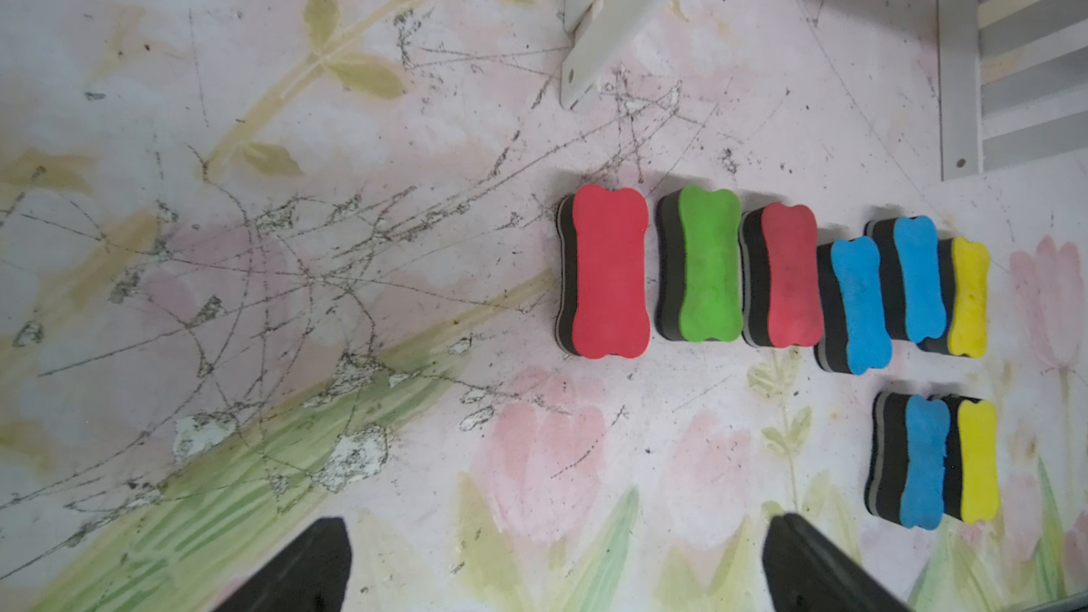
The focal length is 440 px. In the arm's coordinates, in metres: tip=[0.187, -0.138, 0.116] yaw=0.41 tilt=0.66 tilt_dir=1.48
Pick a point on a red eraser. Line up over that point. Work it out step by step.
Red eraser: at (607, 330)
Where the gripper would land: (475, 440)
Error right in the picture ~ 0.053 m
Error up in the picture ~ 0.044 m
Picture right, in the arm's axes = (cos(yaw), sin(yaw)) = (cos(0.41), sin(0.41)) = (0.917, 0.399)
Picture up, in the arm's axes = (-sin(yaw), cos(yaw)) = (-0.399, 0.917)
Move = error right * picture right + error up * picture up = 0.053 * (0.917, 0.399) + 0.044 * (-0.399, 0.917) = (0.031, 0.061) m
New position = tip + move = (0.187, -0.138) + (0.031, 0.061) = (0.218, -0.077) m
Length of the move = sqrt(0.031**2 + 0.061**2) = 0.068 m
Lined up before moving (within 0.02 m)? 0.068 >= 0.02, so no
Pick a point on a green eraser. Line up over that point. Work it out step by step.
Green eraser: at (699, 218)
Where the gripper would land: (475, 440)
Error right in the picture ~ 0.102 m
Error up in the picture ~ 0.094 m
Picture right, in the arm's axes = (cos(yaw), sin(yaw)) = (cos(0.41), sin(0.41)) = (0.917, 0.399)
Picture up, in the arm's axes = (-sin(yaw), cos(yaw)) = (-0.399, 0.917)
Move = error right * picture right + error up * picture up = 0.102 * (0.917, 0.399) + 0.094 * (-0.399, 0.917) = (0.056, 0.127) m
New position = tip + move = (0.187, -0.138) + (0.056, 0.127) = (0.243, -0.011) m
Length of the move = sqrt(0.056**2 + 0.127**2) = 0.139 m
Lined up before moving (within 0.02 m)? 0.139 >= 0.02, so no
